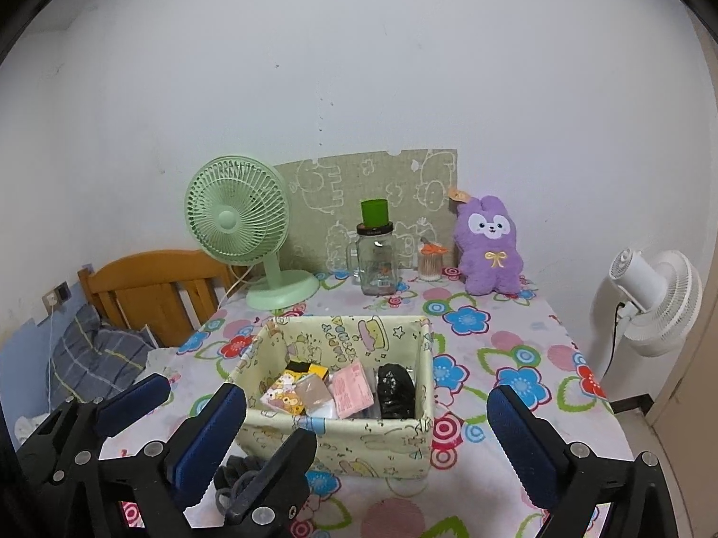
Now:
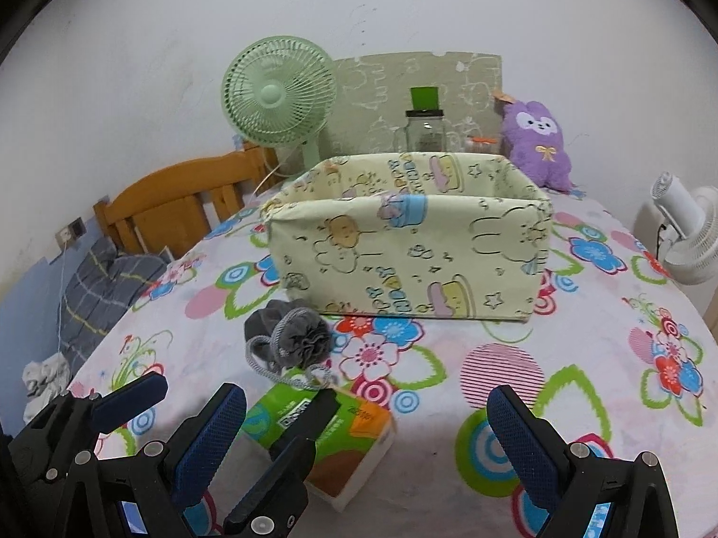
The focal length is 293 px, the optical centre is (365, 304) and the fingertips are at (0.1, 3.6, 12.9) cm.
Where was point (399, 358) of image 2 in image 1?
[320, 506]
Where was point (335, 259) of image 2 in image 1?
[269, 442]
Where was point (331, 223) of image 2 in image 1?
[262, 427]
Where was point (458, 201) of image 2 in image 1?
[348, 426]
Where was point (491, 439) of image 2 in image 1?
out of view
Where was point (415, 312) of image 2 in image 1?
[333, 472]
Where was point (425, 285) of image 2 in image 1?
[336, 461]
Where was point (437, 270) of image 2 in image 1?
[342, 455]
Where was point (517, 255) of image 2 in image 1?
[403, 450]
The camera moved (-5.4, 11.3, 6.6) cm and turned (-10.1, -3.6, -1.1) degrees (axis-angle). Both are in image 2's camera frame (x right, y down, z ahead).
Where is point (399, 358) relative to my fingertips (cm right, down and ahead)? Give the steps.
Match in image 1: (320, 506)
Lens distortion: too large to triangulate
Depth by eye ≈ 19.5 cm
Right of the camera = (x - centre x) × depth / focal length = (399 - 365) × 19.5 / 293 = 2.3 cm
Down from the camera = (y - centre y) × depth / focal length = (358 - 304) × 19.5 / 293 = 3.6 cm
Offset = (right, down, depth) - fingertips = (2.3, 3.6, 19.5) - (0.1, 3.6, 12.9) = (2.2, 0.0, 6.6) cm
Would the fingertips close on that exact spot? no
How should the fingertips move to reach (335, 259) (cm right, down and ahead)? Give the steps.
Match in image 1: (269, 442)
Lens distortion: too large to triangulate
Depth by eye ≈ 19.6 cm
Right of the camera = (x - centre x) × depth / focal length = (335 - 365) × 19.6 / 293 = -2.0 cm
Down from the camera = (y - centre y) × depth / focal length = (259 - 304) × 19.6 / 293 = -3.0 cm
Offset = (right, down, depth) - fingertips = (-2.0, -3.0, 19.6) - (0.1, 3.6, 12.9) = (-2.1, -6.6, 6.7) cm
Would the fingertips close on that exact spot? no
